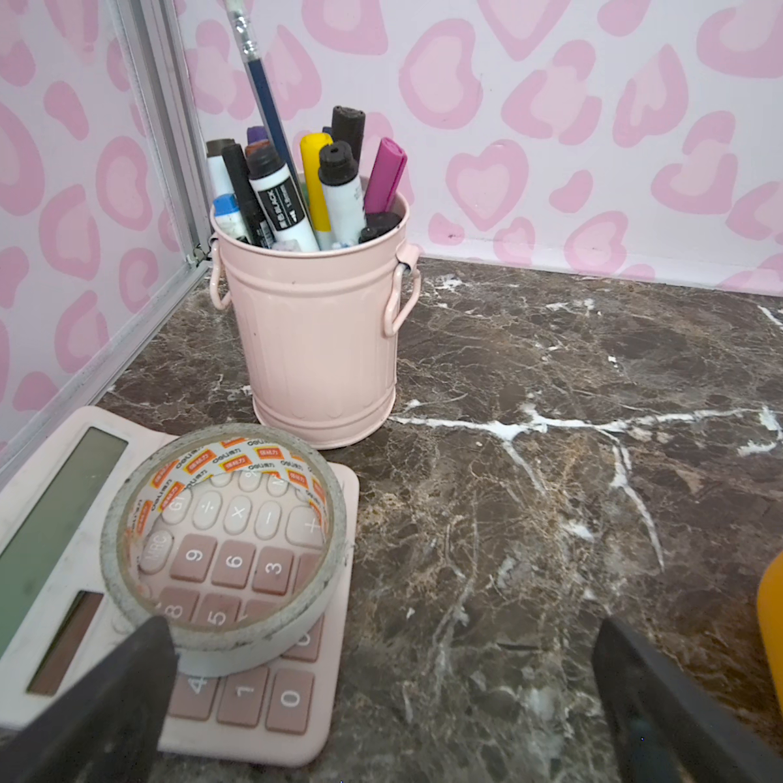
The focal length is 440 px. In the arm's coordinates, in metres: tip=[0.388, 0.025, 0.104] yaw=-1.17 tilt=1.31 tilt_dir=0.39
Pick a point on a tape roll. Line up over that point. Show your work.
Tape roll: at (220, 449)
Going straight down, the gripper lands at: (373, 749)
Error right in the image: about -0.072 m
Error up in the image: about 0.096 m
Image right, in the arm's axes = (cos(yaw), sin(yaw)) = (cos(-1.17), sin(-1.17)) = (0.390, -0.921)
Image up, in the arm's axes = (-sin(yaw), cos(yaw)) = (0.921, 0.390)
Move = error right * image right + error up * image up = -0.072 * (0.390, -0.921) + 0.096 * (0.921, 0.390) = (0.060, 0.104) m
Target = tip + move = (0.388, 0.025) + (0.060, 0.104) = (0.448, 0.129) m
Length of the move = sqrt(0.060^2 + 0.104^2) = 0.120 m
Lined up already (within 0.02 m)? 0.120 >= 0.02, so no
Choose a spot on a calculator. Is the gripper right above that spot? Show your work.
Calculator: at (15, 624)
Going straight down, the gripper lands at: (373, 749)
Error right in the image: about -0.129 m
Error up in the image: about 0.028 m
Image right, in the arm's axes = (cos(yaw), sin(yaw)) = (cos(-1.17), sin(-1.17)) = (0.390, -0.921)
Image up, in the arm's axes = (-sin(yaw), cos(yaw)) = (0.921, 0.390)
Move = error right * image right + error up * image up = -0.129 * (0.390, -0.921) + 0.028 * (0.921, 0.390) = (-0.025, 0.130) m
Target = tip + move = (0.388, 0.025) + (-0.025, 0.130) = (0.363, 0.155) m
Length of the move = sqrt((-0.025)^2 + 0.130^2) = 0.132 m
Lined up (within 0.02 m)? 0.132 >= 0.02, so no
